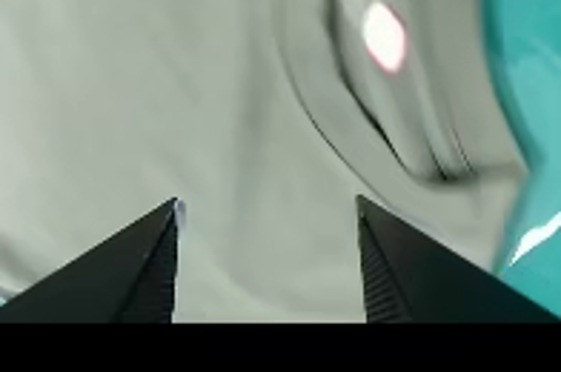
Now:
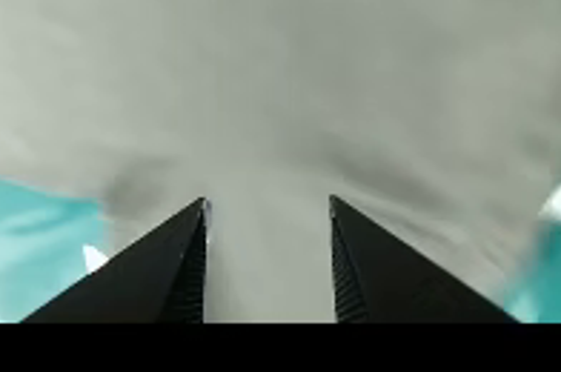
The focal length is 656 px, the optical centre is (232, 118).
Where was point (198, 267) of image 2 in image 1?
on the gripper
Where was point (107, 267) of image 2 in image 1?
on the gripper
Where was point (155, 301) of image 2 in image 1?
on the gripper
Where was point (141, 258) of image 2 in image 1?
on the gripper
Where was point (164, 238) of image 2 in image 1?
on the gripper
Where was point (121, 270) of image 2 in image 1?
on the gripper
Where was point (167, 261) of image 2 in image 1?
on the gripper
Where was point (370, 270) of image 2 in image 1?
on the gripper
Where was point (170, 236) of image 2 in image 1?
on the gripper
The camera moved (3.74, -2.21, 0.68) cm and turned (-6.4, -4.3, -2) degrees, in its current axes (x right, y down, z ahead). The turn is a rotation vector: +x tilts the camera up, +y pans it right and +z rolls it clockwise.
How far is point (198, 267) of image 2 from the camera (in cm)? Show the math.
Same point in image 1: it moves with the camera, so can't triangulate
Depth by eye ≈ 15.2 cm
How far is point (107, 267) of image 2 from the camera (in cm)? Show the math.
Same point in image 1: it moves with the camera, so can't triangulate
Depth by eye ≈ 12.4 cm
